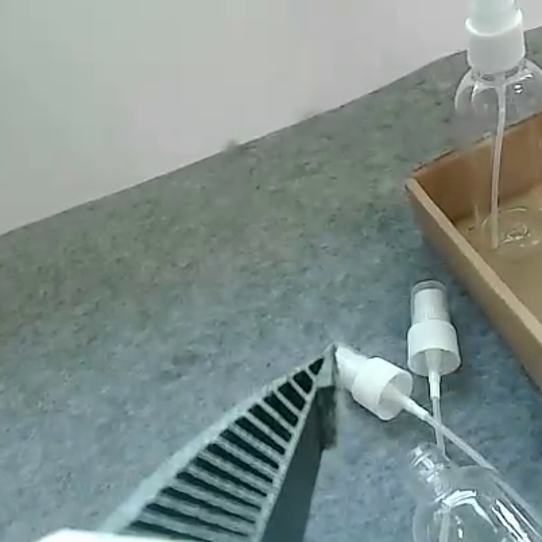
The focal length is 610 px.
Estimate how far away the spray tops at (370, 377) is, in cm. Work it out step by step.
Real span: about 2.1 cm
Edges: (358, 402), (380, 358)
Span in the image = sqrt((380 - 358)^2 + (402 - 358)^2) = 49 px
Depth = focal length * real span / span in the image = 610 * 2.1 / 49 = 26.1 cm
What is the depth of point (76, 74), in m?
0.418
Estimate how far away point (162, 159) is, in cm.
46.6
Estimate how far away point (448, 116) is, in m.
0.414
